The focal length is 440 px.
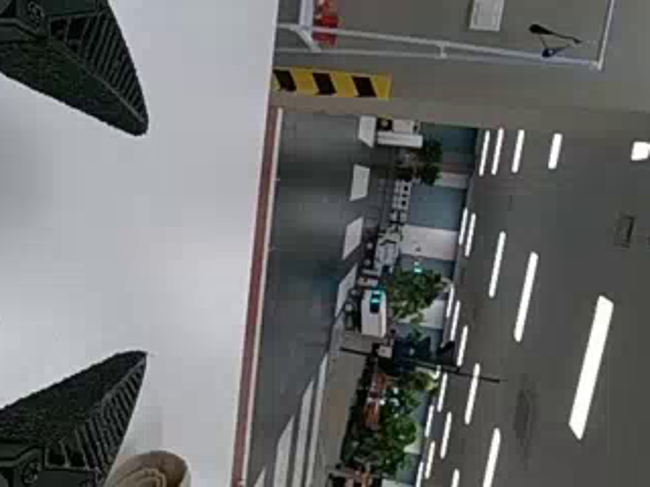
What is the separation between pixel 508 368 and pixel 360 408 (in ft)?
18.242

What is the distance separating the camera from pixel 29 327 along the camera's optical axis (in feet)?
0.816

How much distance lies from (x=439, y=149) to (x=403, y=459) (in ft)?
27.234

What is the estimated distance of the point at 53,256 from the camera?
0.850 ft

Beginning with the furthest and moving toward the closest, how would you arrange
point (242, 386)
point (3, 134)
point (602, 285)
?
1. point (602, 285)
2. point (242, 386)
3. point (3, 134)

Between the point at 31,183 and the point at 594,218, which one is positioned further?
the point at 594,218

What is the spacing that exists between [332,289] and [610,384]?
3568 millimetres

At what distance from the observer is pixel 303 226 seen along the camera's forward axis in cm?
425.2

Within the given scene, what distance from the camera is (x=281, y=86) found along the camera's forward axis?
2.100 m

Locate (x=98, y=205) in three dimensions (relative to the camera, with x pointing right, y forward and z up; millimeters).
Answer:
(-149, 287, 25)

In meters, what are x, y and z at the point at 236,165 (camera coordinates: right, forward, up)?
(-0.096, 0.477, 0.085)

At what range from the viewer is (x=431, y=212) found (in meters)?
13.097

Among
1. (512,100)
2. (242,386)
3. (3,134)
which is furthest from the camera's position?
(242,386)

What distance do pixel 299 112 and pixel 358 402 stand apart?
9.621 metres

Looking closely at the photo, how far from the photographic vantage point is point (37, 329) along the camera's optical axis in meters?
0.255

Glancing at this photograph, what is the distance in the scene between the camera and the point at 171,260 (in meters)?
0.383

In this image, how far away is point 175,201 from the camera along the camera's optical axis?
0.376m

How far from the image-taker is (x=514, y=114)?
2.103 meters

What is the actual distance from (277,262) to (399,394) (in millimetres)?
10036

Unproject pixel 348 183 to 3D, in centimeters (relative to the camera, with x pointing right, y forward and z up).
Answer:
(33.1, 629.0, 85.6)

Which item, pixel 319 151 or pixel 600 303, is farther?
pixel 319 151

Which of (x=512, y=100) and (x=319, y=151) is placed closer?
(x=512, y=100)

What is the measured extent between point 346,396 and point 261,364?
6.337 metres
